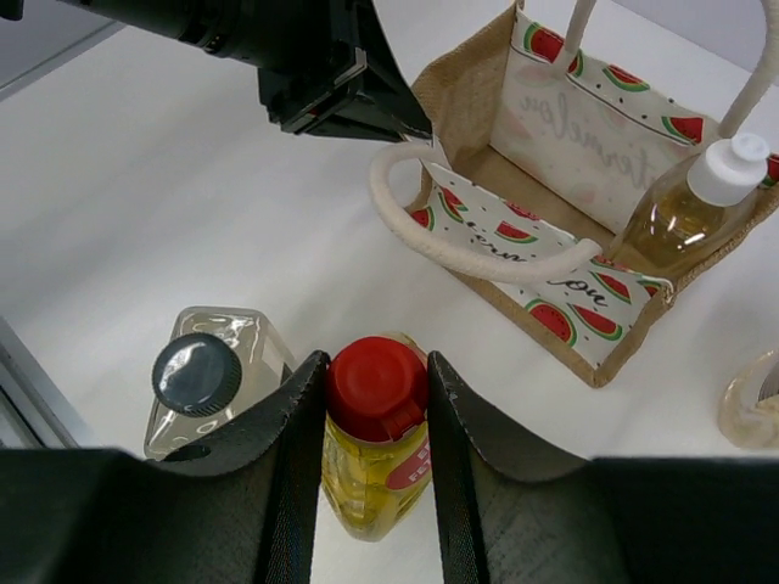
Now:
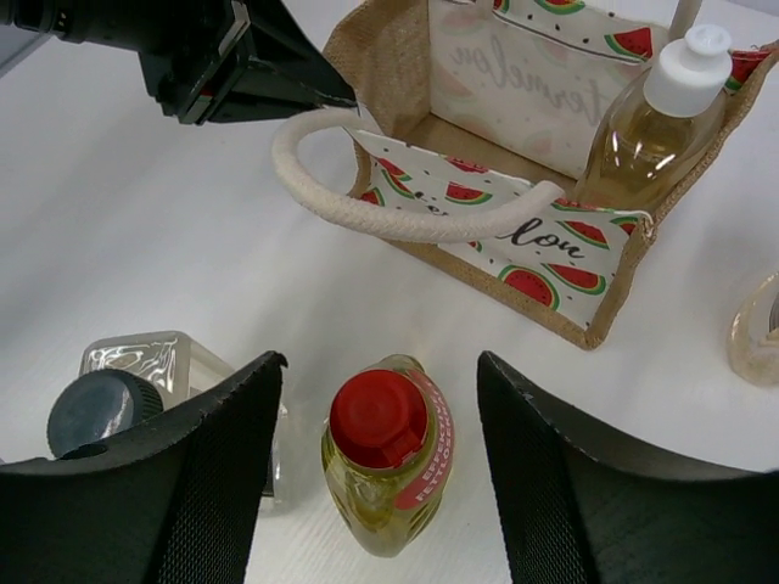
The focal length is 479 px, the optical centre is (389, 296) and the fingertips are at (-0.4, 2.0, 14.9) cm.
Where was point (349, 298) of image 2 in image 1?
[388, 301]
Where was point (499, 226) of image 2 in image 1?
[545, 276]
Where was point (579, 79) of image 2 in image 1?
[632, 147]
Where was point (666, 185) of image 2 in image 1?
[690, 261]
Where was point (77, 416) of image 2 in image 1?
[179, 370]
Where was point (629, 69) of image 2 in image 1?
[678, 149]
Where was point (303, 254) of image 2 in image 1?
[353, 253]
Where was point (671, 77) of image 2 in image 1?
[712, 171]
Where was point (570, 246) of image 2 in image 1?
[596, 294]
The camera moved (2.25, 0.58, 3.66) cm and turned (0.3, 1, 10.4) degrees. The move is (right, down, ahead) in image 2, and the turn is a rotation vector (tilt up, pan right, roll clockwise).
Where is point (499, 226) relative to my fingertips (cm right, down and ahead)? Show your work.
Same point in image 1: (545, 276)
Lens distortion: small
Without the rotation = (545, 276) rotated by (-0.3, -1, -10.4) degrees = (530, 252)
Disparity in x = 530 - 499 = 31 px
Pixels from centre = 530 - 389 = 141 px
Depth = (focal length * move right - pixels from centre * move ahead) / disparity = (479 * 2.25 - 141 * 3.66) / 31 = (1077.75 - 516.06) / 31 = 561.69 / 31 = 18.1 cm
Right of the camera = (x - centre x) * depth / focal length = (499 - 389) * 18.1 / 479 = 4.2 cm
Down from the camera = (y - centre y) * depth / focal length = (226 - 296) * 18.1 / 479 = -2.6 cm
From the fingertips = (right, down, depth) - fingertips = (4.2, -2.6, 18.1) - (-0.4, 2.0, 14.9) = (4.6, -4.6, 3.2) cm
Would the fingertips close on that exact spot? no
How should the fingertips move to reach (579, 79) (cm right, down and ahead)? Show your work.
Same point in image 1: (632, 147)
Lens distortion: small
Without the rotation = (632, 147) rotated by (-0.3, -1, -10.4) degrees = (591, 111)
Disparity in y = 111 - 79 = 32 px
Pixels from centre = 111 - 296 = -185 px
Depth = (focal length * move down - pixels from centre * move ahead) / disparity = (479 * 0.58 - (-185) * 3.66) / 32 = (277.82 - (-677.1)) / 32 = 954.92 / 32 = 29.8 cm
Right of the camera ~ 12.0 cm
Down from the camera ~ -13.7 cm
From the fingertips = (right, down, depth) - fingertips = (12.0, -13.7, 29.8) - (-0.4, 2.0, 14.9) = (12.4, -15.7, 14.9) cm
Would the fingertips close on that exact spot? no
